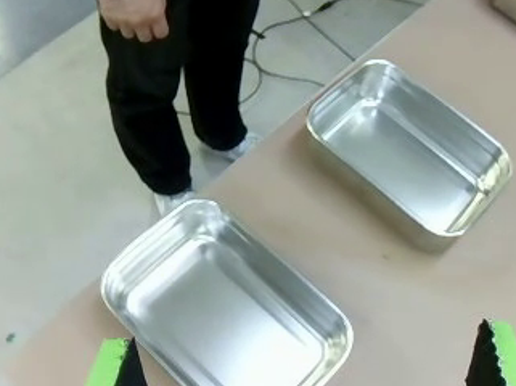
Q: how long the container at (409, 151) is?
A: 19.0 centimetres
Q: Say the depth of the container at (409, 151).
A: 58.8 centimetres
